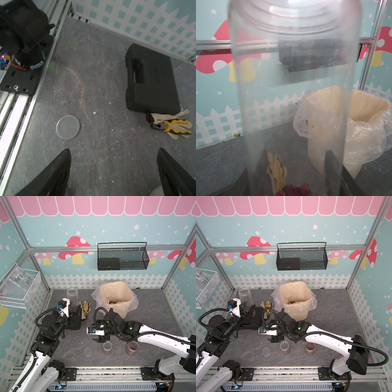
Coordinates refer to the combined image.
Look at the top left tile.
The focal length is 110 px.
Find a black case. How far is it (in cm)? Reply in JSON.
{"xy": [151, 81], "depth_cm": 37.1}
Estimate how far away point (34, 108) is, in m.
0.28
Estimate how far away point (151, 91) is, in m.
0.35
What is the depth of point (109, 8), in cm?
47.8
